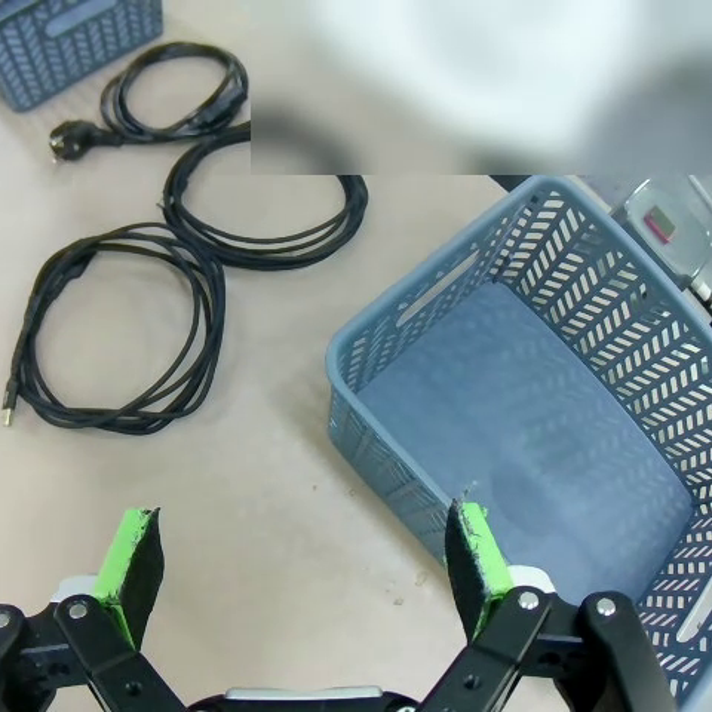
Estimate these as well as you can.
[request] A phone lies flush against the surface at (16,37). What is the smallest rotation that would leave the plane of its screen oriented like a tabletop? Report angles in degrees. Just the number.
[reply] 85
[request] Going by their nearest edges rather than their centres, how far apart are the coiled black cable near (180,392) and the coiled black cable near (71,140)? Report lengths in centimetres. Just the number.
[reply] 8.2
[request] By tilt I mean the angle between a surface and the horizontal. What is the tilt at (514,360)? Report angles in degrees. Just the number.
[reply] 1
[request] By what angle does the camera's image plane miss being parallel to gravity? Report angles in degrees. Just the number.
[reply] 67
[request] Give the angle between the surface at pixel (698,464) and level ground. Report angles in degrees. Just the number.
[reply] 88
